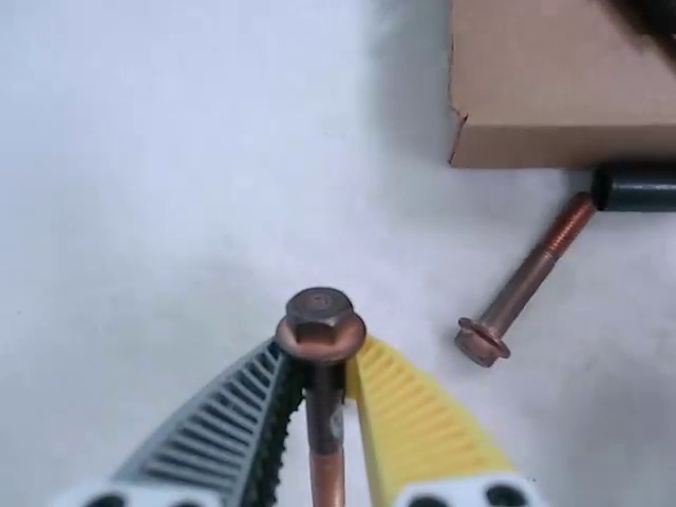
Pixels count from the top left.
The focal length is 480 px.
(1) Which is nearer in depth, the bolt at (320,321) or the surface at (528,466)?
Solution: the bolt at (320,321)
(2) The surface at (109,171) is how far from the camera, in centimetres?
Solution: 21.3cm
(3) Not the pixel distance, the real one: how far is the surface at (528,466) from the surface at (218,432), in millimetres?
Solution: 126mm
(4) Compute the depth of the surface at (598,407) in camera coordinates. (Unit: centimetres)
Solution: 17.3cm
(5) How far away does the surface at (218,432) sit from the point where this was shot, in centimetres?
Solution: 9.2cm
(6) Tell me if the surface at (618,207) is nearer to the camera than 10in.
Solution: yes
